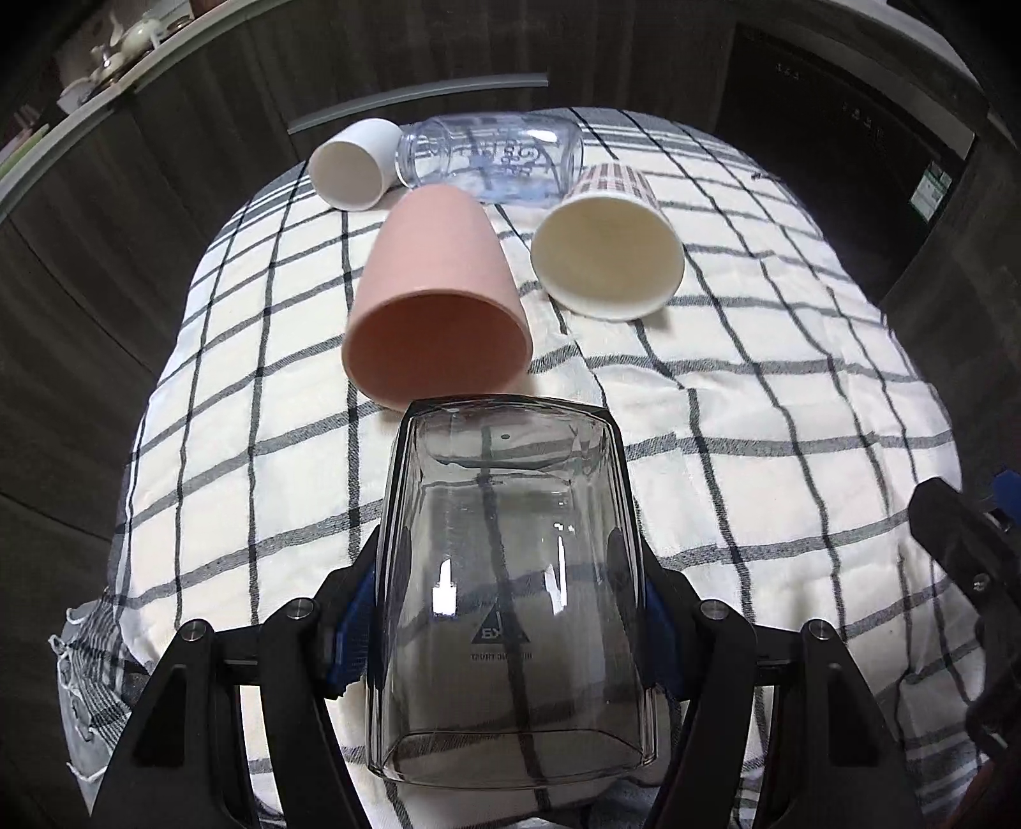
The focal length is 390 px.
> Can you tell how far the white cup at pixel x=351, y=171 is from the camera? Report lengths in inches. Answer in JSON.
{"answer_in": 9.0}
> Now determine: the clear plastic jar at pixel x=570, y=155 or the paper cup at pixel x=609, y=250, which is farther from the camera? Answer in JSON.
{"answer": "clear plastic jar"}
